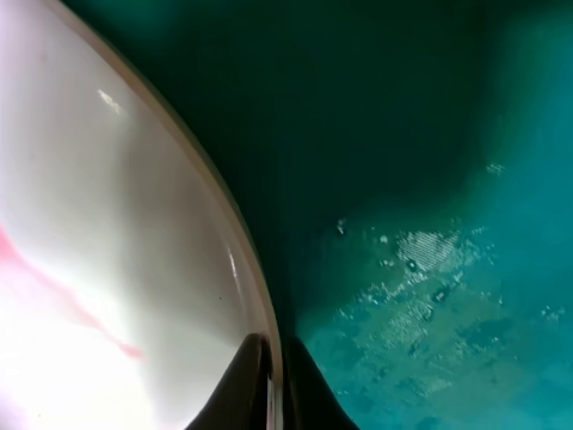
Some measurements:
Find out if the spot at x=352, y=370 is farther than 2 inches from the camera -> yes
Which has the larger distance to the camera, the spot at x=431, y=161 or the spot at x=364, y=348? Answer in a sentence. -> Seen from the camera, of the spot at x=431, y=161 and the spot at x=364, y=348 the further one is the spot at x=364, y=348.
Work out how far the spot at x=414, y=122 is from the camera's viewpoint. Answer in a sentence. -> The z-distance from the camera to the spot at x=414, y=122 is 2.7 inches.
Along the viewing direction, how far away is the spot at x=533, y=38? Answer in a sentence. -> The spot at x=533, y=38 lies at roughly 2.4 inches from the camera.
